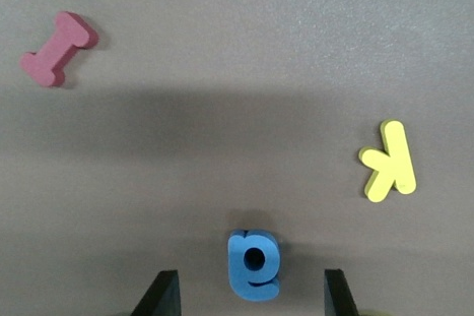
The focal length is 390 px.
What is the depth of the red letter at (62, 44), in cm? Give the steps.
Actual size ≈ 3.3 cm
Edge pixels: (34, 79), (84, 20)
Size in the image = √((84 - 34)² + (79 - 20)²) = 77 px
Distance from the camera = focal length · actual size / size in the image = 390 · 3.3 / 77 = 16.7 cm
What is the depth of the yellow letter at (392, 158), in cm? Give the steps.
Actual size ≈ 2.0 cm
Edge pixels: (363, 165), (410, 155)
Size in the image = √((410 - 363)² + (165 - 155)²) = 48 px
Distance from the camera = focal length · actual size / size in the image = 390 · 2.0 / 48 = 16.2 cm
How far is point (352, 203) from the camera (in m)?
0.180
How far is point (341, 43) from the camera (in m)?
0.168
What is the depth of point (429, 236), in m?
0.182
